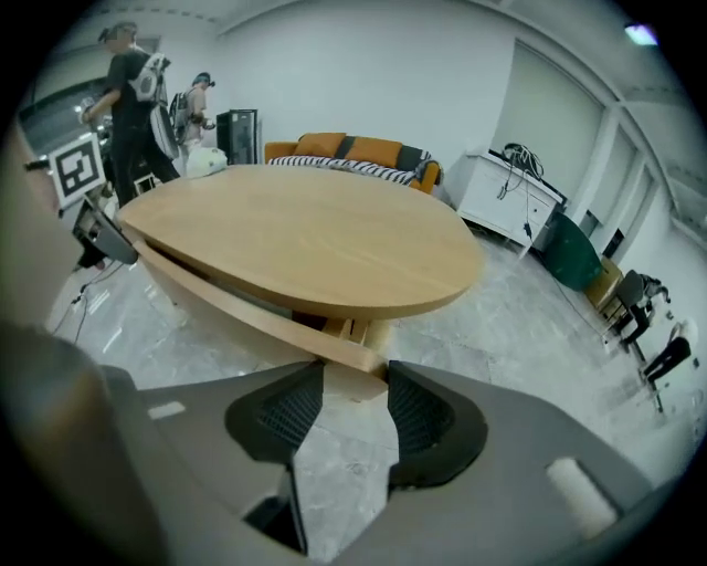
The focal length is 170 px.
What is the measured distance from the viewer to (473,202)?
1276 mm

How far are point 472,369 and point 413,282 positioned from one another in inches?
25.16

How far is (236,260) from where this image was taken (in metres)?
0.116

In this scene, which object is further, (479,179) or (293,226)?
(479,179)

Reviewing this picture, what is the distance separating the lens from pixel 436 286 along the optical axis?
4.96 inches

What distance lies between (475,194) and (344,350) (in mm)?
1769

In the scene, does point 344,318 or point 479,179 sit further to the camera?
point 479,179

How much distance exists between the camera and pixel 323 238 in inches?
6.02

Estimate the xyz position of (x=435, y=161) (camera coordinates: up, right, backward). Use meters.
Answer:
(0.953, 0.641, -1.092)

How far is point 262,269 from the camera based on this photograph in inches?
4.44

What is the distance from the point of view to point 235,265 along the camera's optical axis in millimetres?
111

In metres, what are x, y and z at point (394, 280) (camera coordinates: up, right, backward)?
(0.001, 0.030, -0.124)

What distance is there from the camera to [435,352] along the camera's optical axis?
1.814 ft

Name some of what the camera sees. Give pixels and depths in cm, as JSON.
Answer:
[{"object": "sofa", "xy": [343, 148], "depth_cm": 153.9}]

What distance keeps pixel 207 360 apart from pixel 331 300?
57.6cm

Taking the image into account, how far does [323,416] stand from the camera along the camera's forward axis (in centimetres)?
36.0

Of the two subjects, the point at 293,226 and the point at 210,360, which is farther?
the point at 210,360

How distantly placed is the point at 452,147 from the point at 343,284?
84.37 inches
